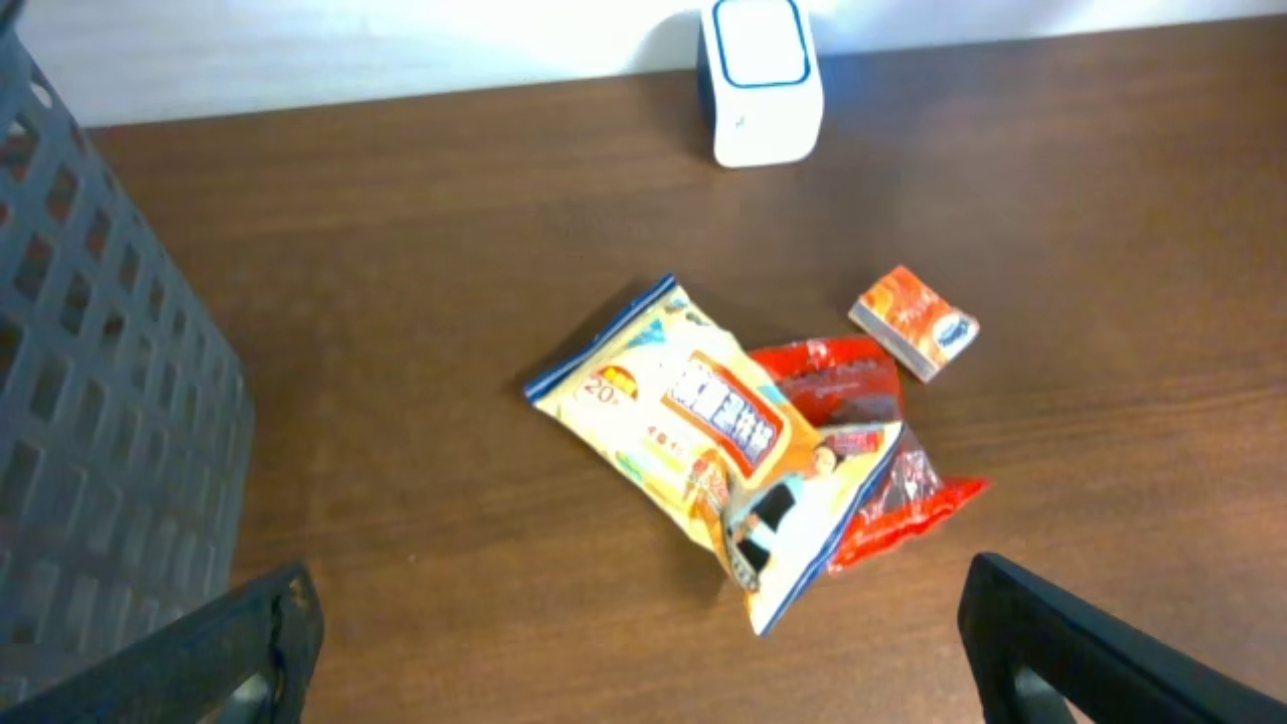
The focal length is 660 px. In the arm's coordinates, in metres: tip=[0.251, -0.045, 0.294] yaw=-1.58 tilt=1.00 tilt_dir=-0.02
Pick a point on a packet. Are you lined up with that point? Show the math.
Packet: at (664, 395)
Going straight down, the gripper lands at: (626, 710)
Offset right in the image ≈ 0.019 m
Offset up in the image ≈ 0.171 m
Image right, in the arm's axes = (cos(yaw), sin(yaw)) = (cos(-1.58), sin(-1.58)) = (-0.009, -1.000)
Image up, in the arm's axes = (-sin(yaw), cos(yaw)) = (1.000, -0.009)
Move = offset right × image right + offset up × image up = 0.019 × (-0.009, -1.000) + 0.171 × (1.000, -0.009) = (0.171, -0.021) m
Goal = tip + move = (0.251, -0.045) + (0.171, -0.021) = (0.422, -0.066) m
Distance to move = √(0.171² + (-0.021)²) = 0.172 m
Lined up (within 0.02 m)? 0.172 ≥ 0.02, so no
